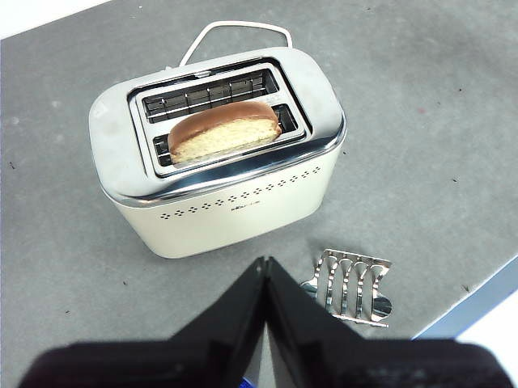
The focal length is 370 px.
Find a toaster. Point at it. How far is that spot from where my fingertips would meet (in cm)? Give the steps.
Where the fingertips would meet: pixel (268, 282), depth ≈ 12.3 cm
Toaster: pixel (207, 204), depth ≈ 35.3 cm
Ahead = object depth - fingertip depth = 35.3 - 12.3 = 23.0 cm
Right of the fingertips ≈ -5.6 cm
Down from the fingertips ≈ -2.0 cm
Distance = sqrt(ahead^2 + right^2 + down^2) = sqrt(23.0^2 + (-5.6)^2 + (-2.0)^2) = 23.8 cm
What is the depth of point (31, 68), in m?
0.645
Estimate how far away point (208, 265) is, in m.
0.483
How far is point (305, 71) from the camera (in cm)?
39.6
